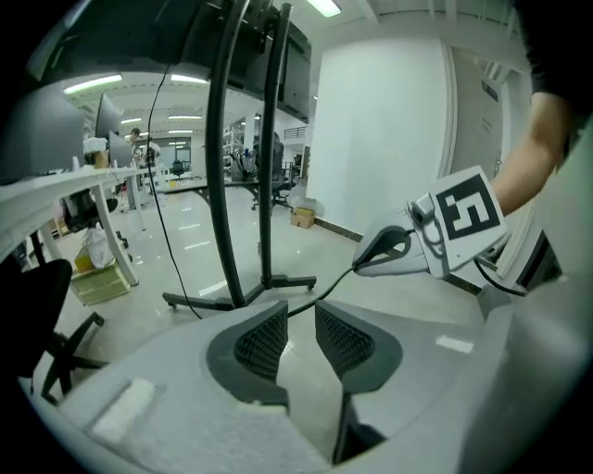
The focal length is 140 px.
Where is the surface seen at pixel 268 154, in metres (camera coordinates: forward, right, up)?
(0.454, -0.108, 0.293)

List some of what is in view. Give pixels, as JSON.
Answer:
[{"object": "cable", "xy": [334, 286]}]

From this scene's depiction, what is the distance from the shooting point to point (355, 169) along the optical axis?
130.1cm

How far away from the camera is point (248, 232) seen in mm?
1436

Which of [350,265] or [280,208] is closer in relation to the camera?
[350,265]

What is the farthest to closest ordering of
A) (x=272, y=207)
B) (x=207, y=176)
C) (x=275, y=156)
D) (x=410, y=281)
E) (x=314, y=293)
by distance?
(x=272, y=207) → (x=275, y=156) → (x=410, y=281) → (x=314, y=293) → (x=207, y=176)

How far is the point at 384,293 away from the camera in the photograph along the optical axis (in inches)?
31.57

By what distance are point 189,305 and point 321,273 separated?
81.8 centimetres

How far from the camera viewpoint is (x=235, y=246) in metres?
1.18

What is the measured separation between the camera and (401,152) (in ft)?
3.17

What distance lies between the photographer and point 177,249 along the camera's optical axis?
3.323 ft

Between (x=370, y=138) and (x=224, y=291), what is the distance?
1.74 m

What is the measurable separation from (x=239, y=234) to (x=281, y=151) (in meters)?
1.18

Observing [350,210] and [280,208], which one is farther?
[280,208]

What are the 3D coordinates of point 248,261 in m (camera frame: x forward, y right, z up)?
(1.018, -0.377, -0.197)

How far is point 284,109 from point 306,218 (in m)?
1.18

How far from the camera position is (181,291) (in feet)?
2.17

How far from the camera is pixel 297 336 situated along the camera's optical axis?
554 mm
